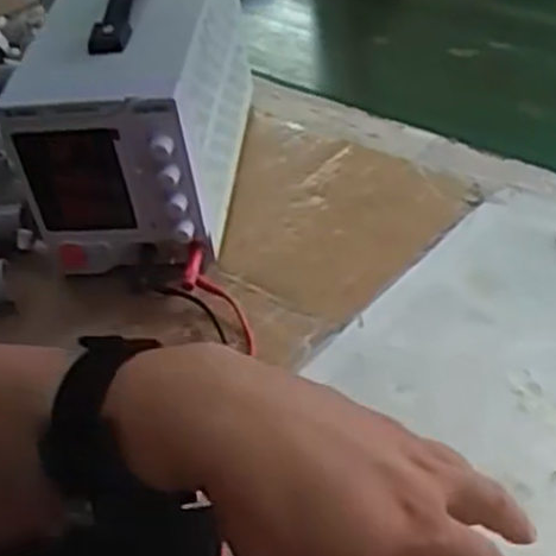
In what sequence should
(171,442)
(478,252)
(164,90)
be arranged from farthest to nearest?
(478,252), (164,90), (171,442)

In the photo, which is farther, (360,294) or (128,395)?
(360,294)

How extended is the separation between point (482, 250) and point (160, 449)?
39.0 centimetres

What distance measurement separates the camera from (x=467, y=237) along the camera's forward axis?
692mm

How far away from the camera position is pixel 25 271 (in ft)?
2.27

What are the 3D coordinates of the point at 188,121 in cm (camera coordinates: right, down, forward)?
(-6.0, -10.4, 62.2)

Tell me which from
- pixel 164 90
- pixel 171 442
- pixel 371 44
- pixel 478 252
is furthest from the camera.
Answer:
pixel 371 44

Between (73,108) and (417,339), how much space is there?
277 mm

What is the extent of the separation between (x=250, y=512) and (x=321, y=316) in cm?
30.8

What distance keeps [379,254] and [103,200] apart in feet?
0.68

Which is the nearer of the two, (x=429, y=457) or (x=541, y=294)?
(x=429, y=457)

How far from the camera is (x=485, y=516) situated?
39.9 centimetres

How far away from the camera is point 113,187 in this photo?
63.3 centimetres

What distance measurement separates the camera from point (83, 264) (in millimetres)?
709

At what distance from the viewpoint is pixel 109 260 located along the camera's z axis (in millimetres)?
702

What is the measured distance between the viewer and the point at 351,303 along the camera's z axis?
65.6 cm

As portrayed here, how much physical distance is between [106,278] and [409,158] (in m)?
0.28

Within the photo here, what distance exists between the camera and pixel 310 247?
2.288 ft

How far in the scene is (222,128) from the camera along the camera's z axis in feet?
2.44

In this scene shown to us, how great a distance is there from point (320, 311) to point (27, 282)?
0.22 meters

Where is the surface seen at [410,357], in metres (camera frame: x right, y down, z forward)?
(0.089, 0.053, 0.607)

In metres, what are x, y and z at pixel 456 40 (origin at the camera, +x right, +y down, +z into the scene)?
(0.185, -0.244, 0.964)

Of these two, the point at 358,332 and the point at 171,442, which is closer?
the point at 171,442
